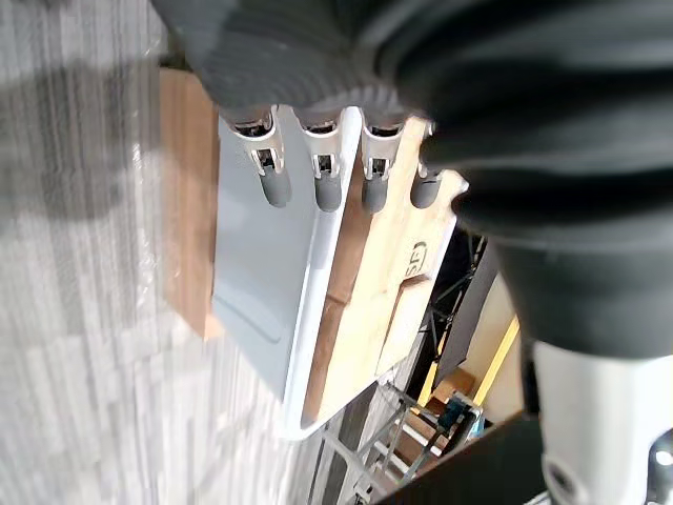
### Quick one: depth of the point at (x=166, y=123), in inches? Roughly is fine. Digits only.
22

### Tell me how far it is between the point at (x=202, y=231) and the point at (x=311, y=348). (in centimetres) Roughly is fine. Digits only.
30

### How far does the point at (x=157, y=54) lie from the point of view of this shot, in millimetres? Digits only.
536

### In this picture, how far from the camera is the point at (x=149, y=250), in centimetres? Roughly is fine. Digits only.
66

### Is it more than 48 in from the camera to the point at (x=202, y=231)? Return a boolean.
false

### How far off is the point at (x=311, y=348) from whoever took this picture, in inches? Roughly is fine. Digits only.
17

